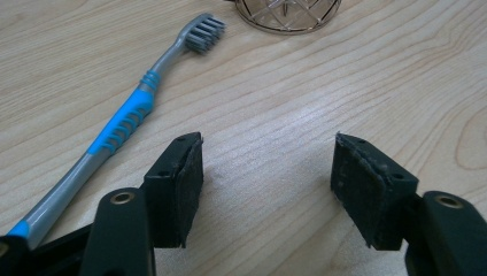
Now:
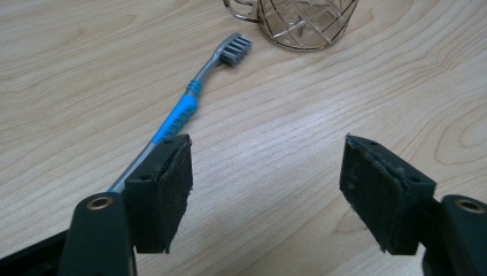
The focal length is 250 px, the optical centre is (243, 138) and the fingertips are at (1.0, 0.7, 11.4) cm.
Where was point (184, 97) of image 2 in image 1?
[135, 93]
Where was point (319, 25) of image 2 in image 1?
[308, 2]
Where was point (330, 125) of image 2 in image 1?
[321, 123]
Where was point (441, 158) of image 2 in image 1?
[463, 161]
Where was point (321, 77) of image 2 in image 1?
[309, 64]
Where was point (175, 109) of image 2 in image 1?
[121, 109]
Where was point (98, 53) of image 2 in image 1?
[38, 42]
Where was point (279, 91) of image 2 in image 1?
[259, 82]
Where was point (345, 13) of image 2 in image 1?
out of view
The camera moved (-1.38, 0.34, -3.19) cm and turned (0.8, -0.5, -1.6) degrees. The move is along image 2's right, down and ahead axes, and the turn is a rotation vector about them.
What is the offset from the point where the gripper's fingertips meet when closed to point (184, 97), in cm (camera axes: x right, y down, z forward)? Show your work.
Match in image 1: (135, 93)
Lens distortion: small
Without the rotation = (135, 93) rotated by (-0.8, 0.5, 1.6) degrees = (139, 94)
Parallax in x = 139 - 184 = -45 px
Pixels from centre = 139 - 243 = -104 px
Depth = (focal length * move right - pixels from centre * move ahead) / parallax = (250 * (-1.38) - (-104) * (-3.19)) / (-45) = (-345 - 331.76) / (-45) = -676.76 / (-45) = 15.0 cm
Right of the camera = (x - centre x) * depth / focal length = (184 - 243) * 15.0 / 250 = -3.5 cm
Down from the camera = (y - centre y) * depth / focal length = (97 - 138) * 15.0 / 250 = -2.5 cm
Offset = (right, down, depth) - fingertips = (-3.5, -2.5, 15.0) - (1.0, 0.7, 11.4) = (-4.5, -3.2, 3.6) cm
Would closing now pinch that exact spot? no
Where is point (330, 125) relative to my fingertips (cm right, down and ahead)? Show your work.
Match in image 1: (321, 123)
Lens distortion: small
Without the rotation = (321, 123) rotated by (-0.8, 0.5, 1.6) degrees = (324, 129)
Parallax in x = 324 - 330 = -6 px, too small to triangulate
Depth by eye: about 15.4 cm
Right of the camera = (x - centre x) * depth / focal length = (330 - 243) * 15.4 / 250 = 5.4 cm
Down from the camera = (y - centre y) * depth / focal length = (125 - 138) * 15.4 / 250 = -0.8 cm
Offset = (right, down, depth) - fingertips = (5.4, -0.8, 15.4) - (1.0, 0.7, 11.4) = (4.4, -1.5, 4.0) cm
Would closing now pinch that exact spot? no
